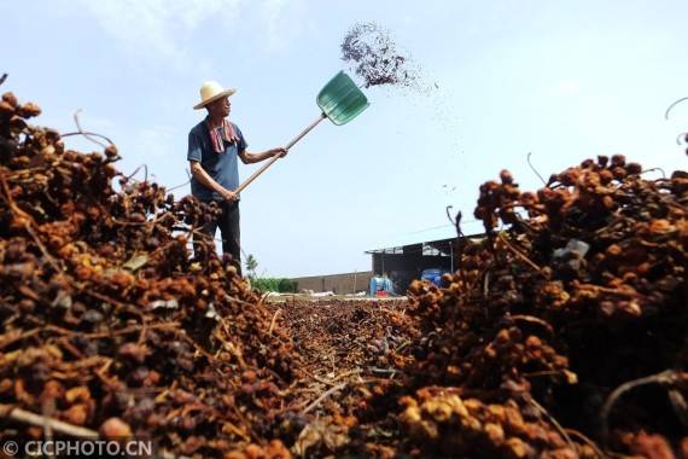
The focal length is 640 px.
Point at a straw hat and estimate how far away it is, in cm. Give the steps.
Location: (211, 93)
Edges: (193, 106), (235, 89)
Size in the image = sqrt((235 - 193)^2 + (106 - 89)^2) = 45 px
Physical size: about 34.4 cm
Depth = focal length * physical size / size in the image = 640 * 34.4 / 45 = 489.2 cm
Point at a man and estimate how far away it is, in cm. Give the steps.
Location: (221, 166)
Edges: (214, 81), (240, 274)
Size in the image = sqrt((240 - 214)^2 + (274 - 81)^2) = 195 px
Physical size: about 144.7 cm
Depth = focal length * physical size / size in the image = 640 * 144.7 / 195 = 474.9 cm
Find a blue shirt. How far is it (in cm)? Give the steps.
Location: (214, 161)
Edges: (207, 117), (219, 199)
Size in the image = sqrt((219 - 207)^2 + (199 - 117)^2) = 83 px
Physical size: about 61.6 cm
Depth = focal length * physical size / size in the image = 640 * 61.6 / 83 = 475.0 cm
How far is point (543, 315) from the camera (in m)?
2.301
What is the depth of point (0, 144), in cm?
241.8
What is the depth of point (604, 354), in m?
2.252
